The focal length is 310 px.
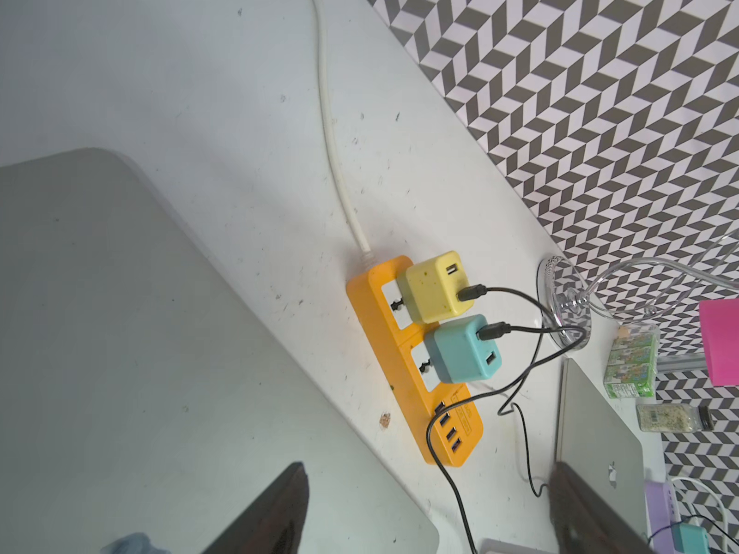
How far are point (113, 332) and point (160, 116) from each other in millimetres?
130

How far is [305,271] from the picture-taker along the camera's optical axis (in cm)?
23.9

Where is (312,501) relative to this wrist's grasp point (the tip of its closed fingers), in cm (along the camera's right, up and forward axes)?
(-4.6, -7.3, 9.6)

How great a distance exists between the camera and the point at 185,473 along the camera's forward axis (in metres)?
0.161

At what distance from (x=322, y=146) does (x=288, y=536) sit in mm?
271

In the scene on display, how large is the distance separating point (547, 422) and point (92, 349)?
0.437 m

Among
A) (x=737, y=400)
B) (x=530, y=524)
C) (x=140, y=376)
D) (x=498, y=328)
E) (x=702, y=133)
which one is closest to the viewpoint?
(x=140, y=376)

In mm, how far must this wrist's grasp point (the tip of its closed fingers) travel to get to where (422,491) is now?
185

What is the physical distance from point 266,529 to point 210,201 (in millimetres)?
195

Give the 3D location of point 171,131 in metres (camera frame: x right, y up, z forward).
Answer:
(-0.123, 0.085, 0.217)

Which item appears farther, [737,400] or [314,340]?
[737,400]

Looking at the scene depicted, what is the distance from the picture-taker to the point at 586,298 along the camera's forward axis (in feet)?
1.555

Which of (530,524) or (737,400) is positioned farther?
(737,400)

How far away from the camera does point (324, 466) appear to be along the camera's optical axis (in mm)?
197

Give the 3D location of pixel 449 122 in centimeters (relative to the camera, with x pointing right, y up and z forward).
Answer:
(11.8, 20.8, 44.6)

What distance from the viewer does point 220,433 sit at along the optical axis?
0.174 metres

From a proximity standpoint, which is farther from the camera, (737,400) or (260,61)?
(737,400)

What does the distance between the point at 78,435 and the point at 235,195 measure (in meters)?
0.145

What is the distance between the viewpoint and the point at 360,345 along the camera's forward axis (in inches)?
9.67

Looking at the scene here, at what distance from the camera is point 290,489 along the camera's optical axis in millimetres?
74

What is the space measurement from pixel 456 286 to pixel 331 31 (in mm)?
296

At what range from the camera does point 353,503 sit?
0.661 ft

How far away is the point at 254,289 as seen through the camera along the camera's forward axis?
0.699 feet

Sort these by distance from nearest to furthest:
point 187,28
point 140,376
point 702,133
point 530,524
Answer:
point 140,376 < point 187,28 < point 530,524 < point 702,133

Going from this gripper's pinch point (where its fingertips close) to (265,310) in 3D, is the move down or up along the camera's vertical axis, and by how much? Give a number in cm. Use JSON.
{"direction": "up", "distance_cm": 3.3}

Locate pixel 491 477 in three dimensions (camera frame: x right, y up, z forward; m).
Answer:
(0.123, -0.188, 0.290)

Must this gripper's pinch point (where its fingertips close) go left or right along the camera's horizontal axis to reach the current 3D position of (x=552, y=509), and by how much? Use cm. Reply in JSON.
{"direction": "right", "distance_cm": 3.6}
